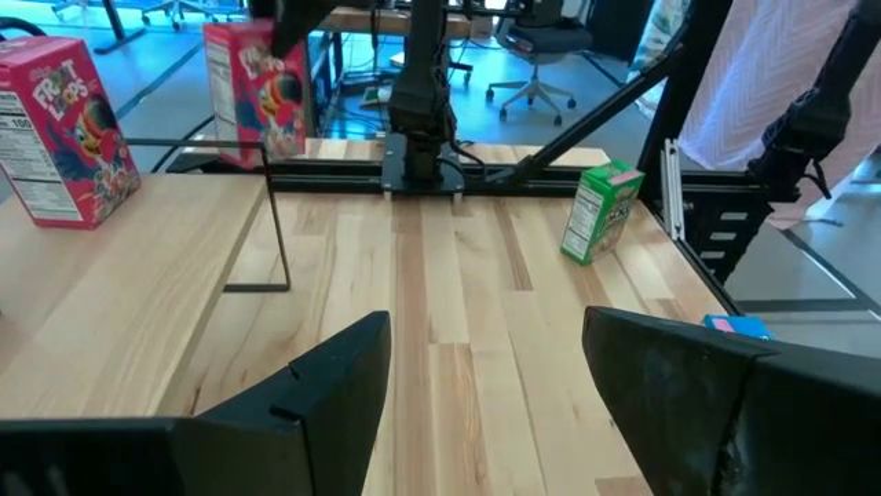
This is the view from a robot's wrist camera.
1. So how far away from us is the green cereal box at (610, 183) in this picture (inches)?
20.7 in
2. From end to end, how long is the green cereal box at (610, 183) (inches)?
5.4 in
